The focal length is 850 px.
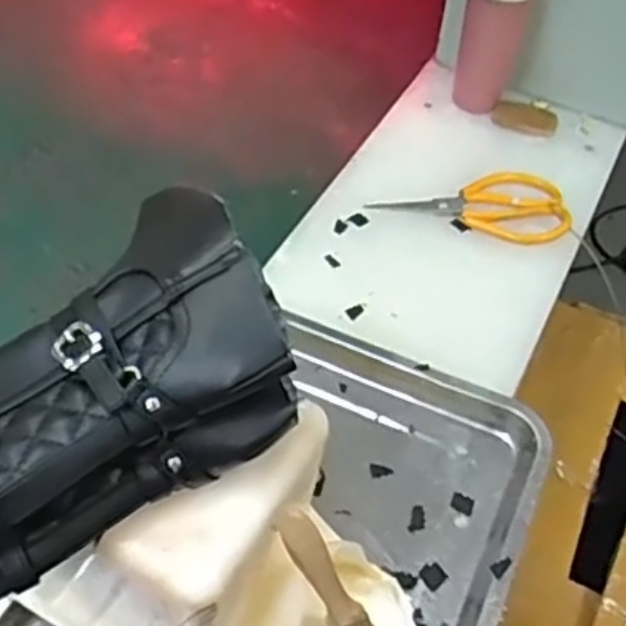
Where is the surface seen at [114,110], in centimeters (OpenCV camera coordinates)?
(-22.9, -23.5, 99.4)

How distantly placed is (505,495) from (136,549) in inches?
12.28

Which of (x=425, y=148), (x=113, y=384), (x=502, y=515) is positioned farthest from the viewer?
(x=425, y=148)

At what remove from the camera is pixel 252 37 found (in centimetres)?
109.6

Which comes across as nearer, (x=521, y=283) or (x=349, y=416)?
(x=349, y=416)

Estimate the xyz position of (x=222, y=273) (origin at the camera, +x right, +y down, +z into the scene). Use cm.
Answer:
(-4.1, -1.8, 38.6)

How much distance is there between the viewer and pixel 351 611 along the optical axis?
473 millimetres

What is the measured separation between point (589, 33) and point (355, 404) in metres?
0.661

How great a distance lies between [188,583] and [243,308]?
0.433 feet

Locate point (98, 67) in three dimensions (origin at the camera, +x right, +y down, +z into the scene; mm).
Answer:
(-260, -298, 1041)

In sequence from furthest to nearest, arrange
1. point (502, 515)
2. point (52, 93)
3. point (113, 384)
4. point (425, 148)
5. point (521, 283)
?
point (52, 93)
point (425, 148)
point (521, 283)
point (502, 515)
point (113, 384)

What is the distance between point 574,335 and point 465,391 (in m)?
0.802

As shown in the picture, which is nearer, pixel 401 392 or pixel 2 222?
pixel 401 392

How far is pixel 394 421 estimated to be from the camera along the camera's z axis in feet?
2.181

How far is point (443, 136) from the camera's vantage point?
0.912m

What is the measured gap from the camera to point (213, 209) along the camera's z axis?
410mm

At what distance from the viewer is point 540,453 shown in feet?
2.049

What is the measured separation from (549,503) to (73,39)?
890mm

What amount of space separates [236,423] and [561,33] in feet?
3.007

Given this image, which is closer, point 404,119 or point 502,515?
point 502,515

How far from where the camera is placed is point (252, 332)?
14.67 inches

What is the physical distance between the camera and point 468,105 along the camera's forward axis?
94.4 cm

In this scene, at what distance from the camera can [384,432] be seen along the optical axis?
642 mm
